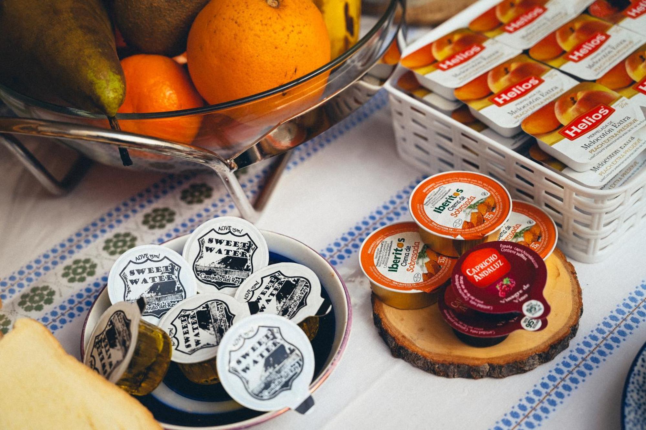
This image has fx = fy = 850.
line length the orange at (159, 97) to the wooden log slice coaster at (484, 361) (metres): 0.244
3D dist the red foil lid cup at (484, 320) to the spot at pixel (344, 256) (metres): 0.125
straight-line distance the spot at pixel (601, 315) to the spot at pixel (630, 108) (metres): 0.127
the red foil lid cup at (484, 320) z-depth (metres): 0.457
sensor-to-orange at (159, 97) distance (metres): 0.510
